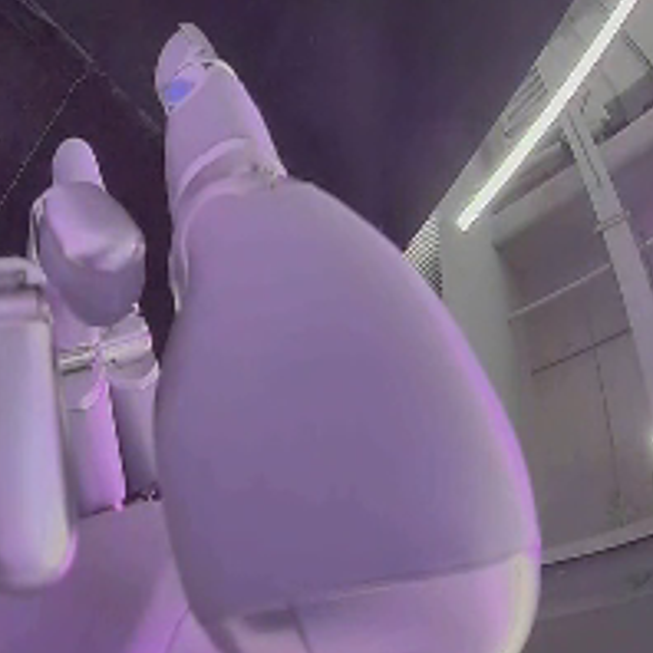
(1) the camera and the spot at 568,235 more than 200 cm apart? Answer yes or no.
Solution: Yes.
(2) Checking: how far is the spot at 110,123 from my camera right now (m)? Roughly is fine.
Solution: 0.89 m.
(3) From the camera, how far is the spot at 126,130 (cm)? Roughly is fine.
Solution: 92 cm.
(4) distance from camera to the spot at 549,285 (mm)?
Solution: 2908 mm.
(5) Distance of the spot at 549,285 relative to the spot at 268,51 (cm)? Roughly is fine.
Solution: 253 cm.
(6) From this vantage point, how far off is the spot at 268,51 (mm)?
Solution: 1012 mm.
